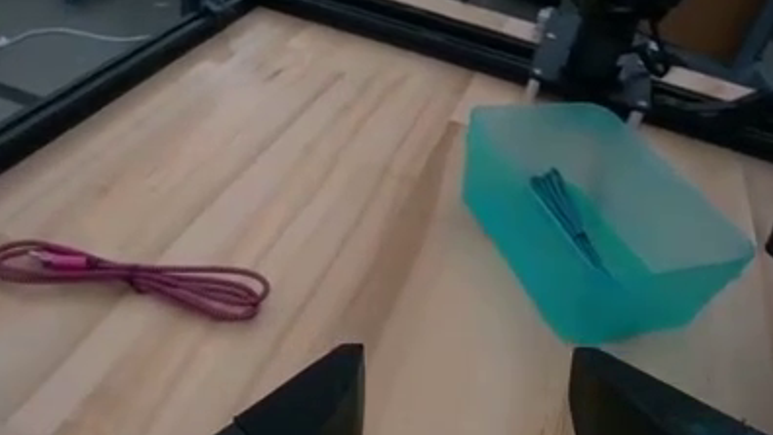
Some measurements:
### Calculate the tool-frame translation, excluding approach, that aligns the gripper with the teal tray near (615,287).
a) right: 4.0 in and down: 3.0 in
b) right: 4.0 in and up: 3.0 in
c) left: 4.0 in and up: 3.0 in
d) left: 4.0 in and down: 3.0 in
a

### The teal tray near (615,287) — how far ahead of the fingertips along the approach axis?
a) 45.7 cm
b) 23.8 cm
b

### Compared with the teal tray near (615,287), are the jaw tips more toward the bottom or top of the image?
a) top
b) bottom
b

